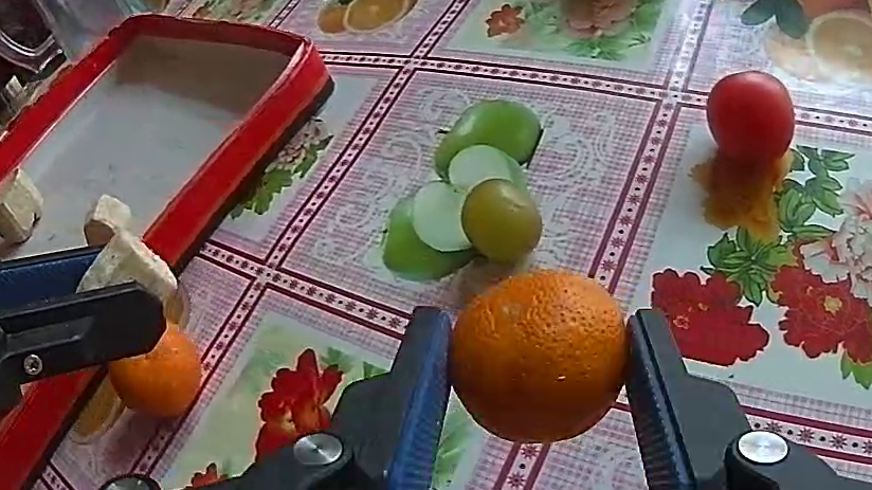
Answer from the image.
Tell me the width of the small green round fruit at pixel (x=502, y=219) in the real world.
2.5 centimetres.
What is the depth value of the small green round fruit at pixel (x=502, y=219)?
20.5 centimetres.
